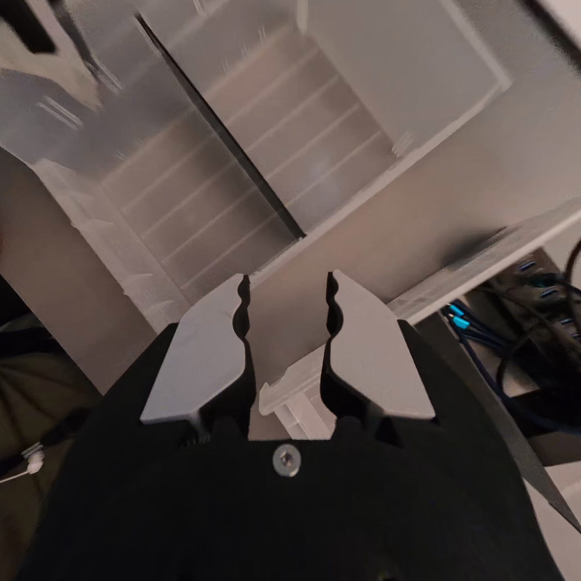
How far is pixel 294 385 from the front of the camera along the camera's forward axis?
0.599 ft

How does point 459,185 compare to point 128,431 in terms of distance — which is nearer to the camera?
point 128,431

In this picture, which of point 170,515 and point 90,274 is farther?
point 90,274

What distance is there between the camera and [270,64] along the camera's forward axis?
9.62 inches

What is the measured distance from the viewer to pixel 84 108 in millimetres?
203

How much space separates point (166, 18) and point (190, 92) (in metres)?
0.058

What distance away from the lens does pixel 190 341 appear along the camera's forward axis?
0.084 meters

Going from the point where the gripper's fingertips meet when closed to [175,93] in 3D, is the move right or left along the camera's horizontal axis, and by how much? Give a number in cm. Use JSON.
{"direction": "left", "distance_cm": 11.2}

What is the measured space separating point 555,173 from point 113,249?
0.423 metres

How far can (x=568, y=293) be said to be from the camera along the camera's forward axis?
176 mm

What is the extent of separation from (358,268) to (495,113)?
0.197 meters

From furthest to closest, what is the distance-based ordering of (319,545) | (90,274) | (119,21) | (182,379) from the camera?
(90,274), (119,21), (182,379), (319,545)

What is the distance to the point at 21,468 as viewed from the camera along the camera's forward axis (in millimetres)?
254

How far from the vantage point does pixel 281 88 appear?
0.803ft

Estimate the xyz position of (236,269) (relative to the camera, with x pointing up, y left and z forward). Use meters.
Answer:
(0.022, 0.057, 0.256)

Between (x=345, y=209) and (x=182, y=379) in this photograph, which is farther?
(x=345, y=209)

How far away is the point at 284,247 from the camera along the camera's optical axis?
25.2 cm

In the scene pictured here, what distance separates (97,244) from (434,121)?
1.097 feet

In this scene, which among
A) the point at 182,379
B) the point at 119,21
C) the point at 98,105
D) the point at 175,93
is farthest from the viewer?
the point at 175,93

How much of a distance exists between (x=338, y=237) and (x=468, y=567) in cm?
23.3

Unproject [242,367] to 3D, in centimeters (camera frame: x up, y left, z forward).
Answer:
(-2.4, 1.5, 7.5)

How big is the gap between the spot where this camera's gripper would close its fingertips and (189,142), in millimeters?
208

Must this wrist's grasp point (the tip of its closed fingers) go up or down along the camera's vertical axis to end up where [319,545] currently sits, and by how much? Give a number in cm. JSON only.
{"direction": "down", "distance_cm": 4.9}

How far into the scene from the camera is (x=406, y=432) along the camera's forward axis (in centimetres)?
5.9

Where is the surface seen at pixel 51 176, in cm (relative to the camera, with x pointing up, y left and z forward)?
(10.1, 21.1, 21.5)

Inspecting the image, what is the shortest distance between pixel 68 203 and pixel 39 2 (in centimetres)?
12.7

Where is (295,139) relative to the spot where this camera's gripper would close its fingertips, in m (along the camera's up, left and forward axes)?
(0.146, -0.006, 0.101)
